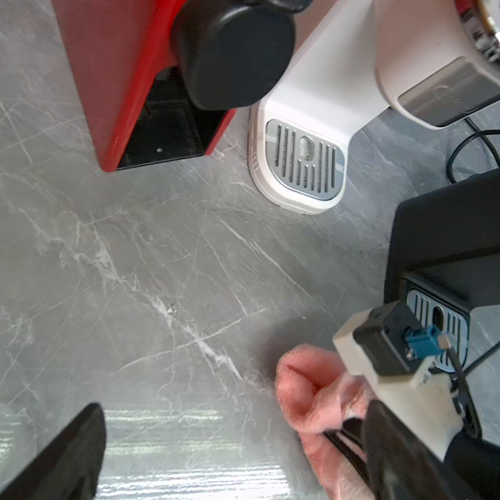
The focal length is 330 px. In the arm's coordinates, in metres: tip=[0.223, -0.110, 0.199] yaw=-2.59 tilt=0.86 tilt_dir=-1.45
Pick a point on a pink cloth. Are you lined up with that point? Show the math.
Pink cloth: at (321, 396)
Where the gripper would land, going straight down: (132, 368)
Gap right in the picture ≈ 0.133 m
Gap up in the picture ≈ -0.019 m
Picture right, in the arm's axes = (cos(yaw), sin(yaw)) = (cos(-2.59), sin(-2.59)) = (-0.852, -0.524)
Picture up, in the arm's axes = (-sin(yaw), cos(yaw)) = (0.524, -0.852)
Move = gap right × picture right + gap up × picture up = 0.133 × (-0.852, -0.524) + (-0.019) × (0.524, -0.852) = (-0.123, -0.054) m
New position = tip + move = (0.223, -0.110) + (-0.123, -0.054) = (0.100, -0.164) m
Distance to move = √((-0.123)² + (-0.054)²) = 0.134 m
Lined up (within 0.02 m)? 0.134 ≥ 0.02, so no
